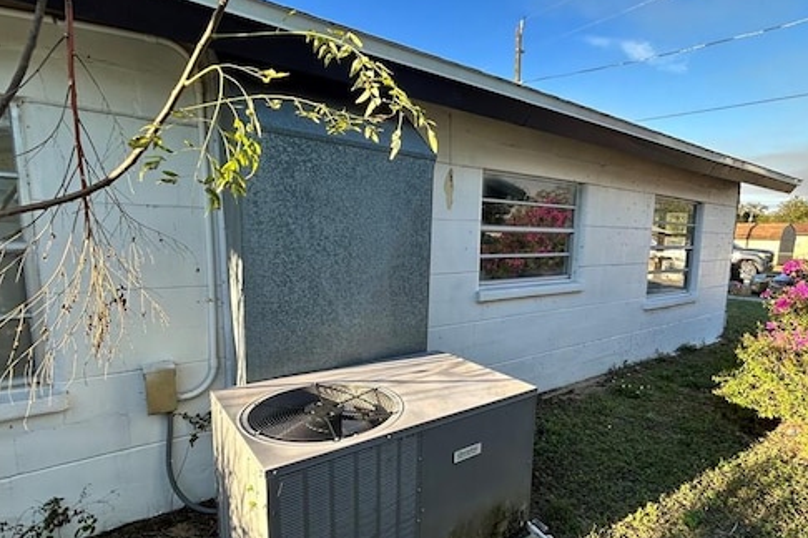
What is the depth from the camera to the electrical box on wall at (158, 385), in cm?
227.5
